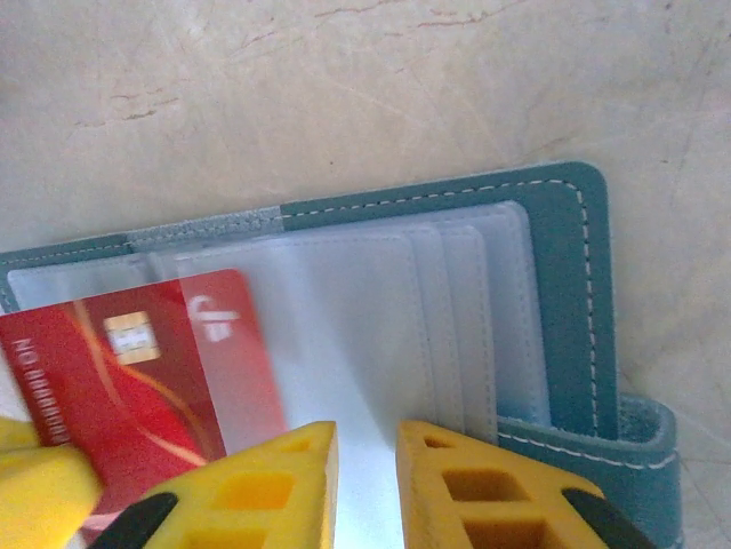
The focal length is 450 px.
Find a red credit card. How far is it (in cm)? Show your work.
Position in the image: (151, 376)
Edges: (34, 421), (266, 357)
Size in pixels = √((266 − 34)² + (421 − 357)²) = 241 px
True size ≈ 5.2 cm
Distance from the camera = focal length × true size / size in pixels = 450 × 5.2 / 241 = 9.7 cm
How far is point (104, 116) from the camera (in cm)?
10.6
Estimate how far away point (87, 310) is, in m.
0.093
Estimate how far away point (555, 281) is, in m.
0.072
